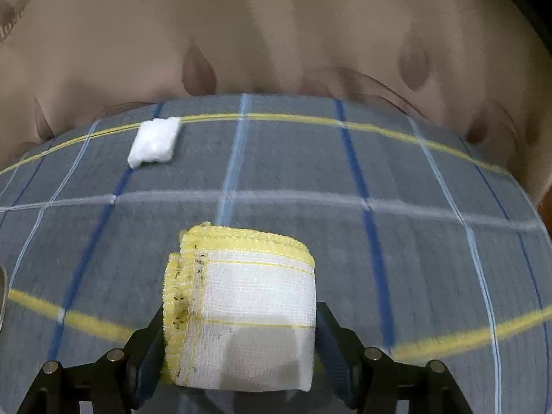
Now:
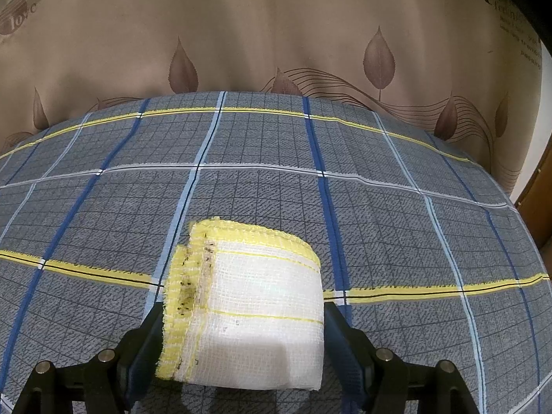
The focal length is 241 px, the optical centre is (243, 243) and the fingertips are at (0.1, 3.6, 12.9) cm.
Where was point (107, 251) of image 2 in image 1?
[134, 307]
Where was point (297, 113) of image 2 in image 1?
[331, 120]
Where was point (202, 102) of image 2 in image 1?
[223, 107]
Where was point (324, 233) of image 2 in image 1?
[372, 283]
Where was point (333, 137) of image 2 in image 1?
[372, 153]
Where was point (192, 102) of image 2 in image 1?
[212, 108]
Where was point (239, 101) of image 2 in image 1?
[265, 106]
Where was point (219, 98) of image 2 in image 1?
[242, 102]
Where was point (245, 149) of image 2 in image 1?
[279, 171]
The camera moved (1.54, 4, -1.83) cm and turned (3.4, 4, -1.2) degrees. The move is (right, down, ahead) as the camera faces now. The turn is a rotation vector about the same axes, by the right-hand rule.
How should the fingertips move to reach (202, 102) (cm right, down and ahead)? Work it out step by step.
Match in image 1: (223, 107)
Lens distortion: too large to triangulate
Estimated depth ≈ 25.7 cm
Right of the camera ≈ -5.2 cm
Down from the camera ≈ -17.5 cm
Offset = (right, down, depth) − fingertips = (-5.2, -17.5, 25.7) − (0.1, 3.6, 12.9) = (-5.3, -21.1, 12.8) cm
If I closed now, would that point be between the fingertips? no
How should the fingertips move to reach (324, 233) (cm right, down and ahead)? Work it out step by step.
Match in image 1: (372, 283)
Lens distortion: too large to triangulate
Estimated depth ≈ 15.0 cm
Right of the camera ≈ 5.2 cm
Down from the camera ≈ -0.7 cm
Offset = (right, down, depth) − fingertips = (5.2, -0.7, 15.0) − (0.1, 3.6, 12.9) = (5.1, -4.3, 2.1) cm
If I closed now, would that point be between the fingertips? no
